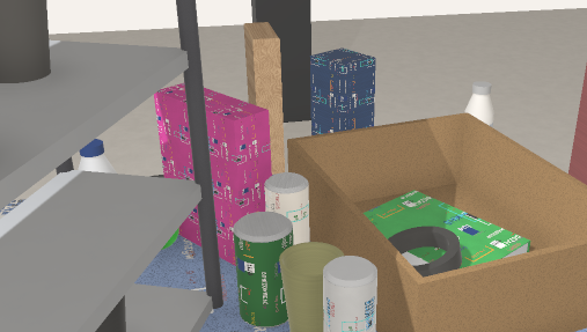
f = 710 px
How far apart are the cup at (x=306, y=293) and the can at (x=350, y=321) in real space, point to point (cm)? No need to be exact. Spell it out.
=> six centimetres
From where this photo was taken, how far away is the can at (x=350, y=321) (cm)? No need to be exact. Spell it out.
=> sixty-seven centimetres
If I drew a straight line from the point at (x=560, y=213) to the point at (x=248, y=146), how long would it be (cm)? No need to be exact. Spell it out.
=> forty-two centimetres
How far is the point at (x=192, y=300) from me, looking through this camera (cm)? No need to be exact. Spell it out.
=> eighty-four centimetres
